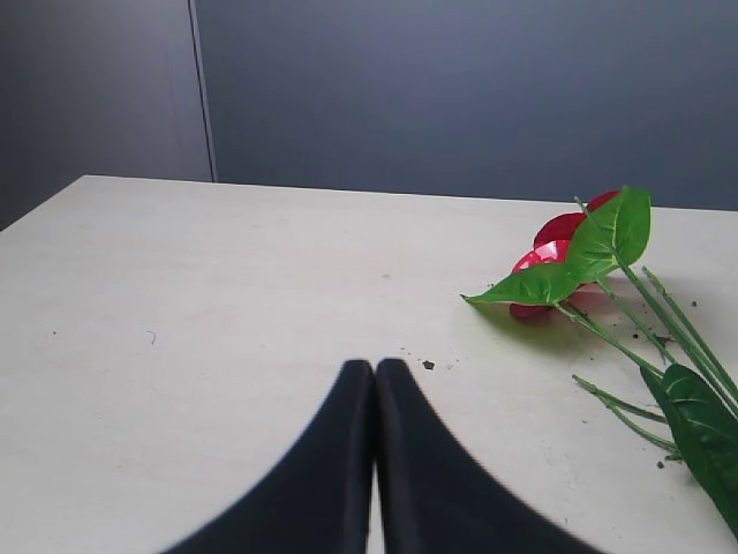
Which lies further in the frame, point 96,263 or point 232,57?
point 232,57

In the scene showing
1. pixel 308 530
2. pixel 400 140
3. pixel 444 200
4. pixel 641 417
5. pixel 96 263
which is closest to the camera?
pixel 308 530

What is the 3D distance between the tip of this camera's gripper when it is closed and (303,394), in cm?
28.5

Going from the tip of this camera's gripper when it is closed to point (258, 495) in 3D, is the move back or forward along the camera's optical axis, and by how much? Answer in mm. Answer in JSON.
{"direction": "back", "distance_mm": 50}

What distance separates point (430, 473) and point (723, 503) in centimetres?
31.7

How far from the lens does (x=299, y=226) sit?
618 mm

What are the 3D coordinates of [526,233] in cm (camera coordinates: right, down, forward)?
(17.4, -1.9, 61.9)

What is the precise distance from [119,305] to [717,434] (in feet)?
1.439

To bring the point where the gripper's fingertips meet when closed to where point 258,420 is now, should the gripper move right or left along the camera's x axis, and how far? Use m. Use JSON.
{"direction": "left", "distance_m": 0.072}

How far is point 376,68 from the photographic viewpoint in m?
0.795

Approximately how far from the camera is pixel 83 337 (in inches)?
17.38

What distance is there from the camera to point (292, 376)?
0.408 m

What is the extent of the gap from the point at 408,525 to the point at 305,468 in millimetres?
19

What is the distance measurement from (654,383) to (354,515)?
36.8cm

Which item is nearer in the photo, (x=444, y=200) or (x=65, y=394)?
(x=65, y=394)

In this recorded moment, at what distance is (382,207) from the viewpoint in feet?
2.195

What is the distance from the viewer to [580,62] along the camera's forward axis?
767mm

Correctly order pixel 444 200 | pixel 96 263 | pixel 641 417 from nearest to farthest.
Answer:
pixel 641 417 → pixel 96 263 → pixel 444 200

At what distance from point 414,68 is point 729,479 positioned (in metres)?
0.625

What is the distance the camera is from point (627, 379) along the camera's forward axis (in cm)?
41.6

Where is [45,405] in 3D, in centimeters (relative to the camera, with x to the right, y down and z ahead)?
(-21.2, 10.2, 37.8)

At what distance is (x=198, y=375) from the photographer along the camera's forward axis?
0.407 m

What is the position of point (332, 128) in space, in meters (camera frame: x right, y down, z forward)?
(-0.051, -0.182, 0.842)

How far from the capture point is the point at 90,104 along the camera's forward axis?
2.791 feet

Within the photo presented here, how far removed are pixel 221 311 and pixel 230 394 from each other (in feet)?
0.333

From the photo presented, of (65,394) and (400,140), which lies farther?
(400,140)

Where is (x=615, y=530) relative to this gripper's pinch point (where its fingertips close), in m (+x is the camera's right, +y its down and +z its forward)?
(0.132, 0.119, 0.190)
